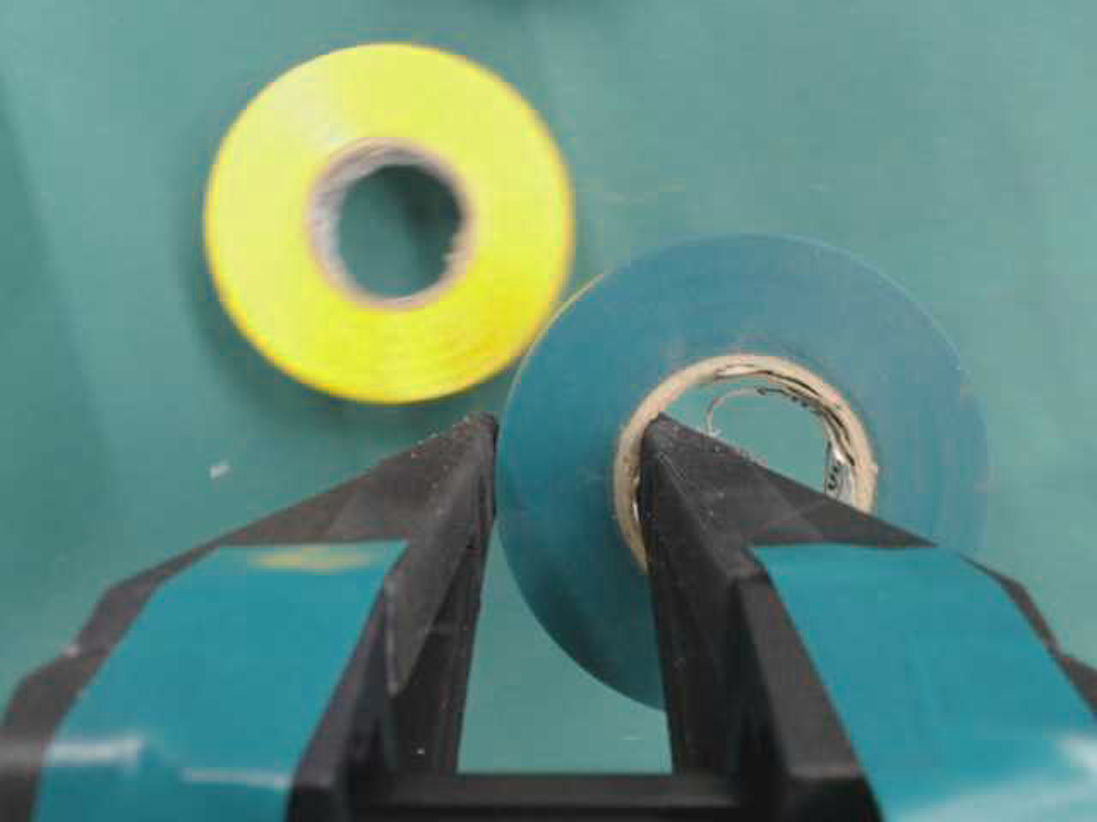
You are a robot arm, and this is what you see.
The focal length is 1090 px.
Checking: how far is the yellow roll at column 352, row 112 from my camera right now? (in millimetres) 224 mm
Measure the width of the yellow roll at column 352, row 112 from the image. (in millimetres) 75 mm
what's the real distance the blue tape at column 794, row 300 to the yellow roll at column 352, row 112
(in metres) 0.112 m
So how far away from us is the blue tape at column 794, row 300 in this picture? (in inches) 6.1 in
